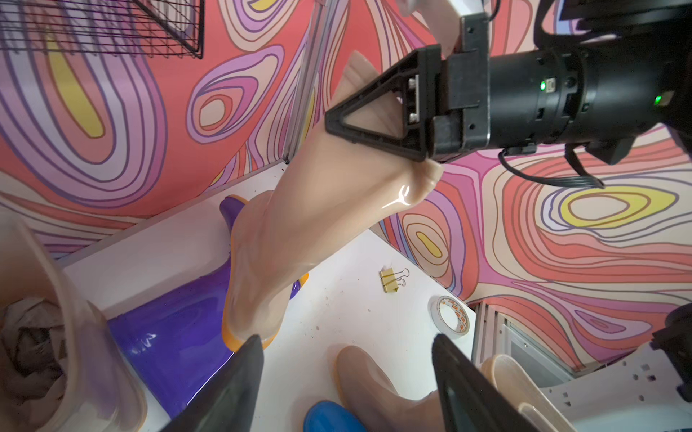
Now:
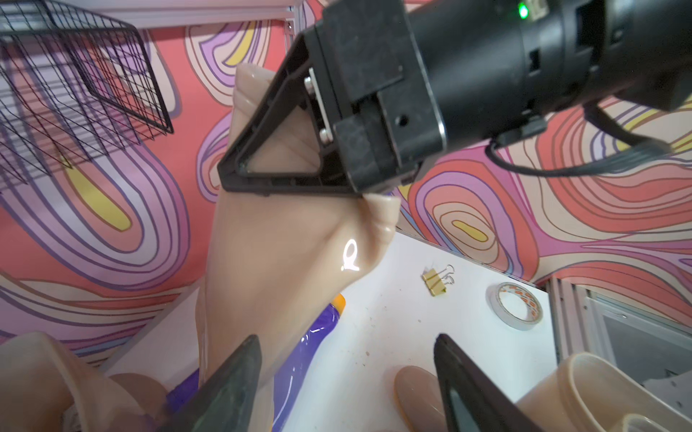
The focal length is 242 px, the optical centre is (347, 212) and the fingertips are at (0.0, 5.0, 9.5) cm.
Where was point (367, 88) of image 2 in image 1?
[459, 105]
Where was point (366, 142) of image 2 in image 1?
[448, 131]
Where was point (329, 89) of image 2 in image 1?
[425, 91]
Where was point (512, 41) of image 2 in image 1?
[532, 100]
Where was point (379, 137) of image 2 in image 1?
[456, 130]
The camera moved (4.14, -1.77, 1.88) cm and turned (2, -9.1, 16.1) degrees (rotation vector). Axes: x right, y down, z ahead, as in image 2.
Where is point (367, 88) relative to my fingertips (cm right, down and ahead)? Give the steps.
In image 1: (459, 105)
Lens distortion: small
With the camera's turn undone = (459, 105) rotated by (-2, 9.1, -16.1) degrees = (470, 73)
Disparity in x = 470 - 367 = 103 px
Pixels from centre = 470 - 347 = 123 px
Depth = (focal length × move right - pixels from centre × move ahead) / disparity = (242 × 4.14 - 123 × 1.88) / 103 = (1001.88 - 231.24) / 103 = 770.64 / 103 = 7.5 cm
Right of the camera ≈ 0.6 cm
Down from the camera ≈ -3.6 cm
From the fingertips = (right, down, depth) - fingertips = (0.6, -3.6, 7.5) - (0.0, 5.0, 9.5) = (0.6, -8.6, -2.0) cm
Between the fingers? no
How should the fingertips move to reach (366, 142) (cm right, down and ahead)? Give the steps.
In image 1: (448, 131)
Lens distortion: small
With the camera's turn undone = (448, 131) rotated by (-2, 9.1, -16.1) degrees = (466, 103)
Disparity in x = 466 - 366 = 100 px
Pixels from centre = 466 - 347 = 119 px
Depth = (focal length × move right - pixels from centre × move ahead) / disparity = (242 × 4.14 - 119 × 1.88) / 100 = (1001.88 - 223.72) / 100 = 778.16 / 100 = 7.8 cm
Right of the camera = (x - centre x) × depth / focal length = (366 - 347) × 7.8 / 242 = 0.6 cm
Down from the camera = (y - centre y) × depth / focal length = (142 - 212) × 7.8 / 242 = -2.3 cm
From the fingertips = (right, down, depth) - fingertips = (0.6, -2.3, 7.8) - (0.0, 5.0, 9.5) = (0.6, -7.3, -1.7) cm
Between the fingers? no
